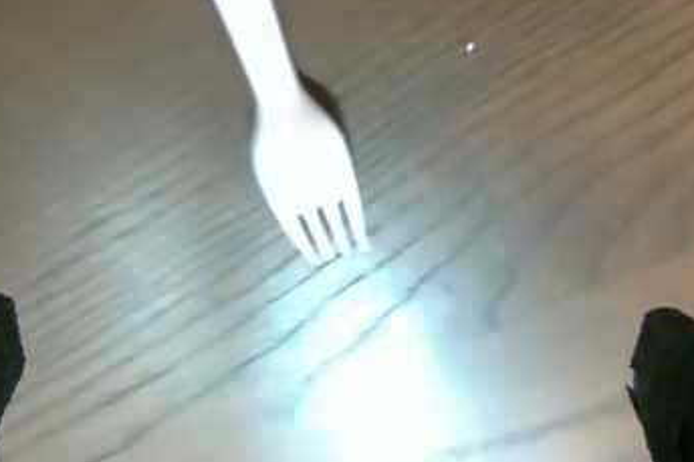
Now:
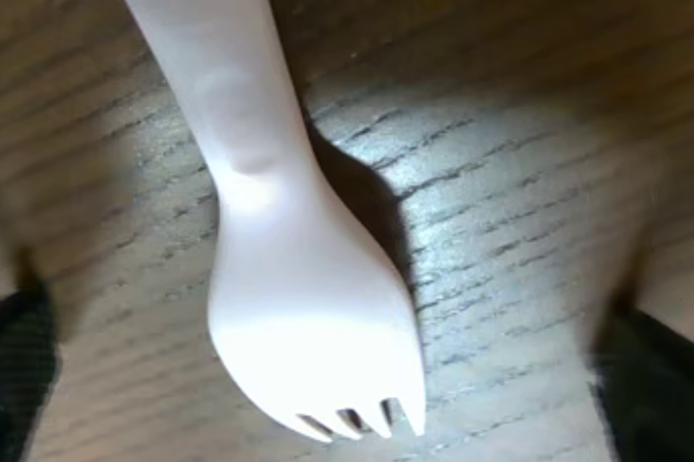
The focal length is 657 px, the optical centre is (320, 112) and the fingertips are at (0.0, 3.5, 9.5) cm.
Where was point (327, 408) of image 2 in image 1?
[312, 208]
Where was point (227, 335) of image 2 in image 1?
[262, 159]
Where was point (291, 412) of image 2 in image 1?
[294, 214]
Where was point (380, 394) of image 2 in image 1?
[337, 198]
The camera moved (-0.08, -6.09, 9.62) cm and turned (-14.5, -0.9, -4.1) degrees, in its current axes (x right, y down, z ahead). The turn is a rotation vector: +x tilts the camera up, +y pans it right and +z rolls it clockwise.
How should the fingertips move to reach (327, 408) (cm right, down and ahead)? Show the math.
Match in image 1: (312, 208)
Lens distortion: small
Without the rotation = (312, 208) rotated by (14.5, 0.9, 4.1) degrees = (322, 40)
Parallax in y = 40 - 408 = -368 px
Pixels from centre = 40 - 112 = -72 px
Depth = (focal length * move down - pixels from centre * move ahead) / parallax = (657 * (-6.09) - (-72) * 9.62) / (-368) = (-4001.13 - (-692.64)) / (-368) = -3308.49 / (-368) = 9.0 cm
Right of the camera = (x - centre x) * depth / focal length = (327 - 320) * 9.0 / 657 = 0.1 cm
Down from the camera = (y - centre y) * depth / focal length = (408 - 112) * 9.0 / 657 = 4.1 cm
From the fingertips = (right, down, depth) - fingertips = (0.1, 4.1, 9.0) - (0.0, 3.5, 9.5) = (0.1, 0.6, -0.5) cm
Would the fingertips close on that exact spot? yes
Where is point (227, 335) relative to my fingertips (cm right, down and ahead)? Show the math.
Match in image 1: (262, 159)
Lens distortion: small
Without the rotation = (262, 159) rotated by (14.5, 0.9, 4.1) degrees = (274, -12)
Parallax in y = -12 - 335 = -347 px
Pixels from centre = -12 - 112 = -124 px
Depth = (focal length * move down - pixels from centre * move ahead) / parallax = (657 * (-6.09) - (-124) * 9.62) / (-347) = (-4001.13 - (-1192.88)) / (-347) = -2808.25 / (-347) = 8.1 cm
Right of the camera = (x - centre x) * depth / focal length = (227 - 320) * 8.1 / 657 = -1.1 cm
Down from the camera = (y - centre y) * depth / focal length = (335 - 112) * 8.1 / 657 = 2.7 cm
From the fingertips = (right, down, depth) - fingertips = (-1.1, 2.7, 8.1) - (0.0, 3.5, 9.5) = (-1.1, -0.8, -1.4) cm
Would the fingertips close on that exact spot? maybe
